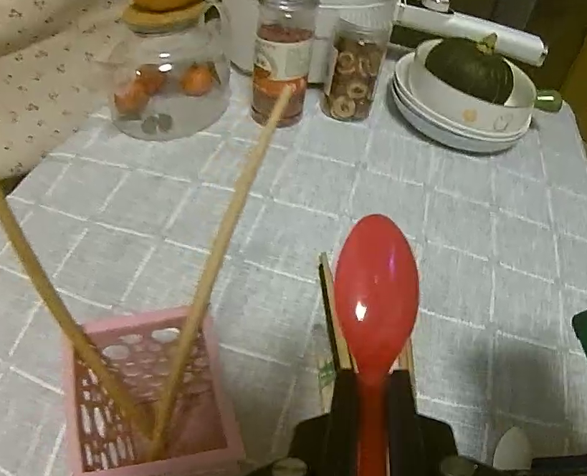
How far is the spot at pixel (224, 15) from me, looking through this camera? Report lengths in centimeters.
Maybe 47.9cm.
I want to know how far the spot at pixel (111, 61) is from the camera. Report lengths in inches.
The camera is 15.8in from the spot at pixel (111, 61).
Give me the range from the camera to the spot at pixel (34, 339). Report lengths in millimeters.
Maybe 284mm.
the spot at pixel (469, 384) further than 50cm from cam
No
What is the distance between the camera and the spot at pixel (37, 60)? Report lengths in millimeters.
It's roughly 506mm from the lens.
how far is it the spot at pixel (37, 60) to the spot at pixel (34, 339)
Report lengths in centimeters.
Roughly 42.5cm in a straight line.
